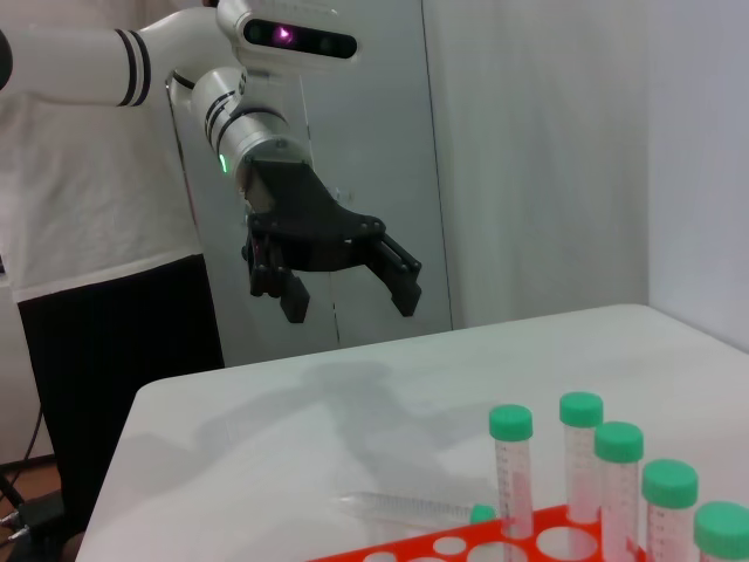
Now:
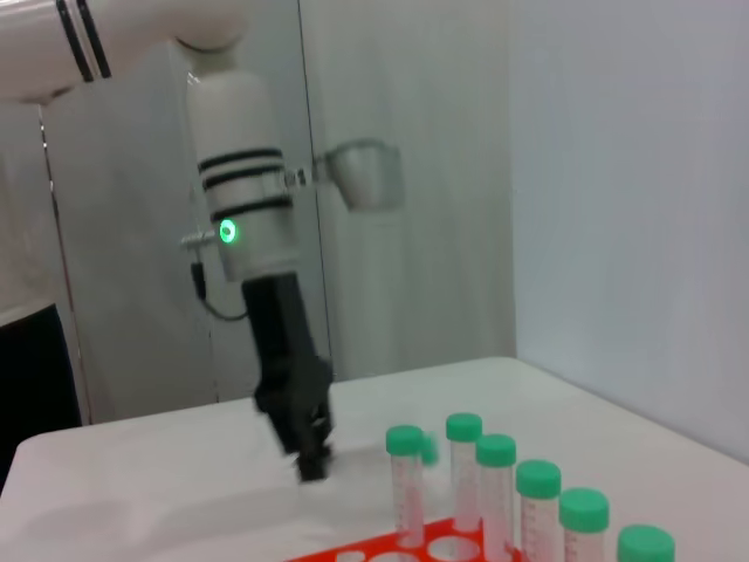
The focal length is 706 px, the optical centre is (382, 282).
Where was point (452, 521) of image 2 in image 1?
[566, 509]
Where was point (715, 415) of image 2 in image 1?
out of view
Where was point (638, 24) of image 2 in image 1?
out of view
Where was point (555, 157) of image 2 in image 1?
[700, 79]
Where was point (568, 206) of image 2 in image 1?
[715, 136]
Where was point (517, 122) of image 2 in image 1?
[656, 39]
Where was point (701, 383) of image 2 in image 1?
out of view
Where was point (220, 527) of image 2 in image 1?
[323, 487]
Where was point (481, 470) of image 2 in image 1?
[601, 462]
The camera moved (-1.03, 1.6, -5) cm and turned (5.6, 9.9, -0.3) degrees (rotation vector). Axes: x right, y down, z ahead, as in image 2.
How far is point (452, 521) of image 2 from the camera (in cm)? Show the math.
In image 1: (566, 509)
Lens distortion: small
Without the rotation = (566, 509) rotated by (-5.6, -9.9, 0.3) degrees = (443, 581)
Disparity in y = 581 − 521 = 60 px
Pixels from centre = 581 − 282 = 299 px
Depth = (focal length × move down − pixels from centre × move ahead) / disparity = (706 × 1.6 − 299 × (-5)) / 60 = (1129.6 − (-1495)) / 60 = 2624.6 / 60 = 43.7 cm
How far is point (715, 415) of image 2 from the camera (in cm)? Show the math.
In image 1: out of view, so can't triangulate
Depth ≈ 67.1 cm
